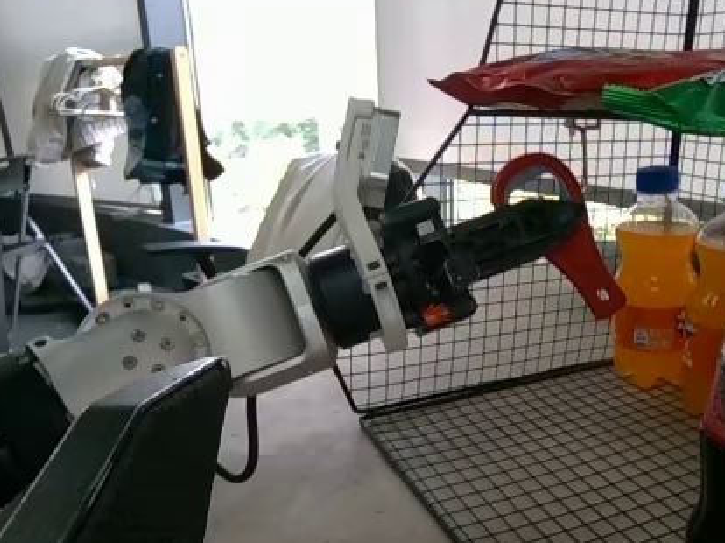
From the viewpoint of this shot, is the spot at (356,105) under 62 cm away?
Yes.
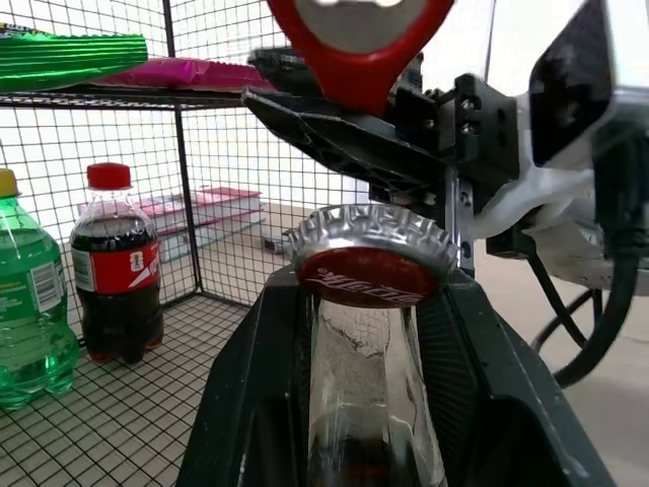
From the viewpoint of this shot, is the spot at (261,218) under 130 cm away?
Yes.
